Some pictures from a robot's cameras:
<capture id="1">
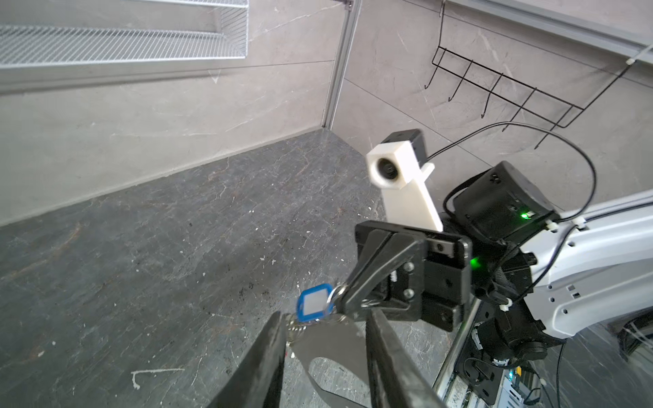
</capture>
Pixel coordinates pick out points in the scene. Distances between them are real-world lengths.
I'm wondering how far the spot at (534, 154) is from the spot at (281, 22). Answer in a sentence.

It comes to 71.6 cm.

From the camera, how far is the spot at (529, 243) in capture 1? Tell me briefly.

Depth: 25.0 cm.

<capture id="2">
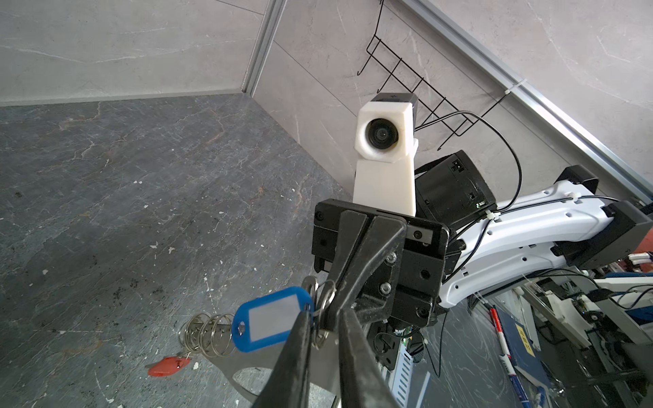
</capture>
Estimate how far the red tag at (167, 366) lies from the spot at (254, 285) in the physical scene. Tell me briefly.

Around 15.5 cm, point to point.

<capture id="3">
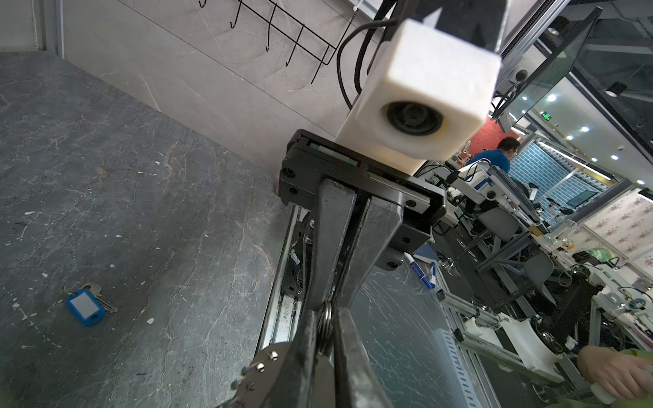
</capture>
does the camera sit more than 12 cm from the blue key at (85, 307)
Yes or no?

yes

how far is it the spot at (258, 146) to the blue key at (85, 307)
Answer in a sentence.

I'd say 53.8 cm.

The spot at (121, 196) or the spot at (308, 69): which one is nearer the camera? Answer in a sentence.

The spot at (121, 196) sits closer.

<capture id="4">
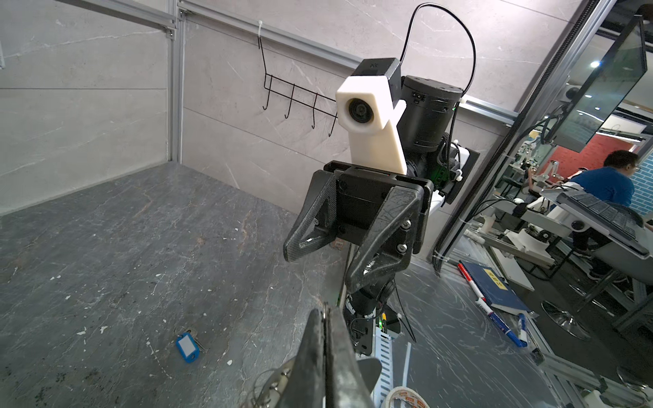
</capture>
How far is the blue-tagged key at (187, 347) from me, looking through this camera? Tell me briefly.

Roughly 36.9 cm.

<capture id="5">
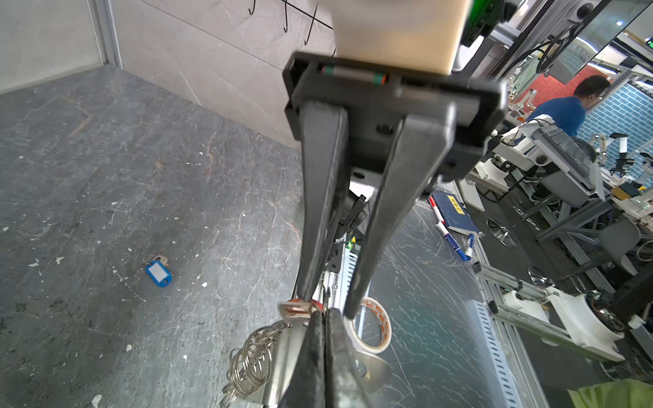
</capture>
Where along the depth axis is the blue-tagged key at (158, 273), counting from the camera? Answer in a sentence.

Its depth is about 37.0 cm.

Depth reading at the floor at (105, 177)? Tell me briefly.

Somewhere near 44.6 cm.

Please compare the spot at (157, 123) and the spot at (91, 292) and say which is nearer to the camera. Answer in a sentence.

The closer one is the spot at (91, 292).

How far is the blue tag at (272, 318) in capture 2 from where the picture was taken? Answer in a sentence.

It's 10.2 cm away.

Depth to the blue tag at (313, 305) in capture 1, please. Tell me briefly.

Depth: 15.8 cm.

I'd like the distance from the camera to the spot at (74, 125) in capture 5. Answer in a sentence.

The depth is 49.3 cm.

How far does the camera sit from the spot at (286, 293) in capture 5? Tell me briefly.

Roughly 43.5 cm.

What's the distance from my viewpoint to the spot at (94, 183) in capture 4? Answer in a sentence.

I'd estimate 63.4 cm.

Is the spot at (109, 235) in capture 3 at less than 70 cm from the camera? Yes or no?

yes

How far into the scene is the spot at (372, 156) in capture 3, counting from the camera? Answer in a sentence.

It's 13.5 cm away.

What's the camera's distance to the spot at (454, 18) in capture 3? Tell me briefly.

Around 6.3 cm.

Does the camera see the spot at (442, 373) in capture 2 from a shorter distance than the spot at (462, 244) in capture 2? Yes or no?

no

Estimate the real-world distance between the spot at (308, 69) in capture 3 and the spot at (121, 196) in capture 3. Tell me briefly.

Roughly 49.7 cm in a straight line.

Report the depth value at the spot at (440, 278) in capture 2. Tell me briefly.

About 15.7 cm from the camera.

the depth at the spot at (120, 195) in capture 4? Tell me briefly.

Roughly 61.2 cm.

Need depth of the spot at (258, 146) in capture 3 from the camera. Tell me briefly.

73.8 cm, roughly.

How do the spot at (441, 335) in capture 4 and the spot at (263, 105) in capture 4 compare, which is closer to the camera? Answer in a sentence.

The spot at (441, 335) in capture 4 is closer to the camera.

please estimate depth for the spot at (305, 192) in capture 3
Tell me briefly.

About 14.6 cm.

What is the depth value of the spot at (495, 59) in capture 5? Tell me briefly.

Roughly 55.8 cm from the viewpoint.

